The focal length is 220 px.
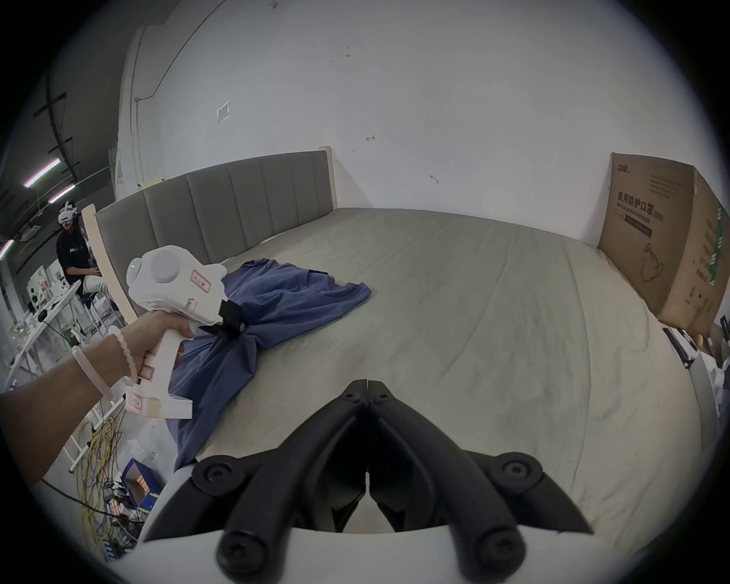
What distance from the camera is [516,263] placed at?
49.3 cm

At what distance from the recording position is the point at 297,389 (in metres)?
0.26

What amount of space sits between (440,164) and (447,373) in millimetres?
976

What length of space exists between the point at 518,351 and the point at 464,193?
2.875ft

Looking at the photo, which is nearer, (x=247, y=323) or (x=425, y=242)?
(x=247, y=323)

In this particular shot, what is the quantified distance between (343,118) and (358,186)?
1.339ft

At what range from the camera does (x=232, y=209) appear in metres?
0.66

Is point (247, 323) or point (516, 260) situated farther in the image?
point (516, 260)

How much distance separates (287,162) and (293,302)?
77.4 cm

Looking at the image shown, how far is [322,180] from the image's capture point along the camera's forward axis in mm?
1053

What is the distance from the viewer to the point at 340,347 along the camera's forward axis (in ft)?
1.03

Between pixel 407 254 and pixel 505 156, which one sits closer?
pixel 407 254

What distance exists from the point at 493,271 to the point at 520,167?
2.221ft

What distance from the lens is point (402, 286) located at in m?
0.44

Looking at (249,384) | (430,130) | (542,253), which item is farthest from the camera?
(430,130)

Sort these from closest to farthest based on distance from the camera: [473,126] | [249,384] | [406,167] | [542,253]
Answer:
[249,384] → [542,253] → [473,126] → [406,167]

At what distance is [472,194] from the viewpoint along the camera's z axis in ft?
2.88

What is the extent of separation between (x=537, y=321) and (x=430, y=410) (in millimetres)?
268

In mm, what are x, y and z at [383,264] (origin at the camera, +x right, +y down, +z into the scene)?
(47, -69, 529)

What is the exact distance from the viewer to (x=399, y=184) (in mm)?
1020

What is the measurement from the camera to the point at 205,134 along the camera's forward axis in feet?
4.53

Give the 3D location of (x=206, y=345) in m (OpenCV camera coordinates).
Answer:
(-0.287, 0.097, 0.318)

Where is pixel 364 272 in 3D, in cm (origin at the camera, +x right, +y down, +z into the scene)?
(-0.1, -4.6, 50.1)
